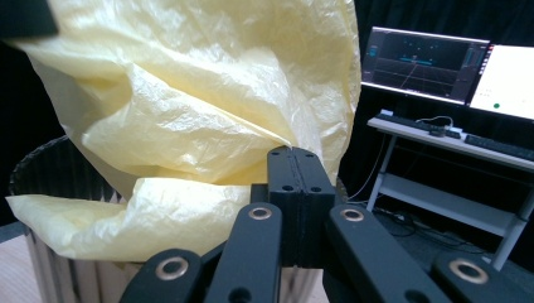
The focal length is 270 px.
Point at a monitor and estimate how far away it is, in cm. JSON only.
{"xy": [421, 65], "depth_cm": 155.3}
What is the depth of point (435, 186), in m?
1.741
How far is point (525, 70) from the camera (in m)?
1.350
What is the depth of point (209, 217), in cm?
9.5
